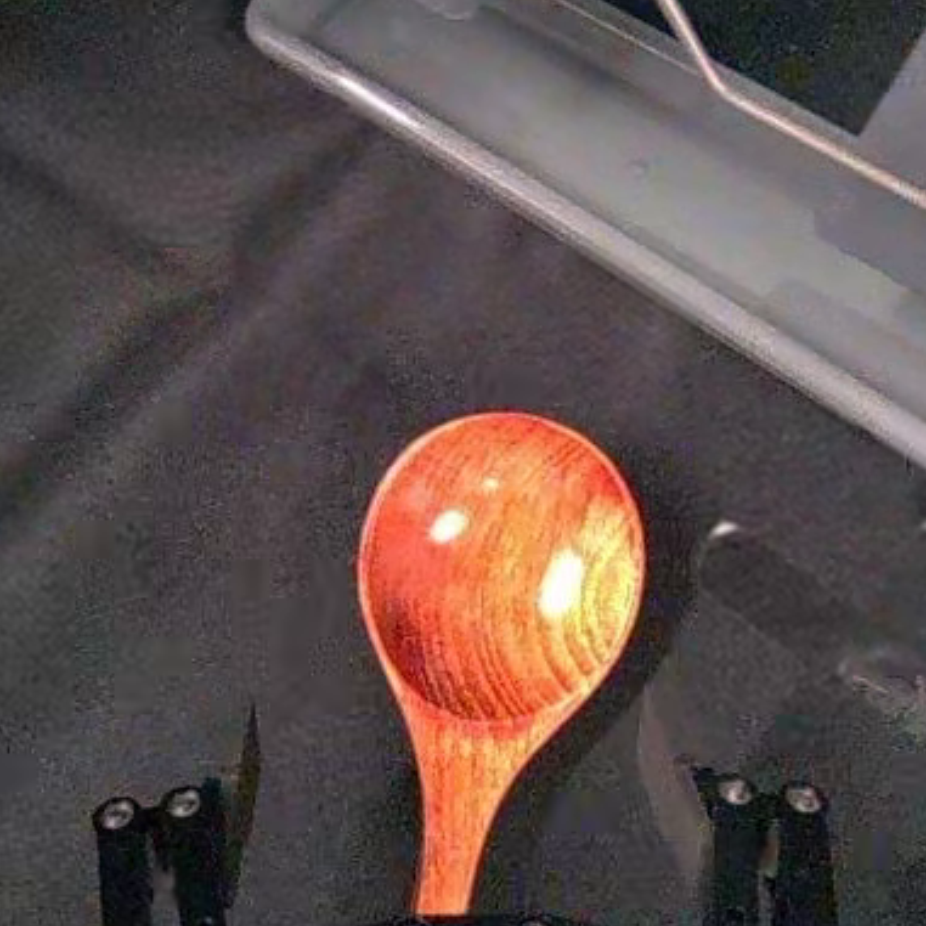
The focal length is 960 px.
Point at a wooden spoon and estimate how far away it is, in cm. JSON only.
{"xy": [501, 548], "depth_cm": 20.7}
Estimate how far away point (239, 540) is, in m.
0.235
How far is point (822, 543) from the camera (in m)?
0.224
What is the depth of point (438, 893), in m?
0.192
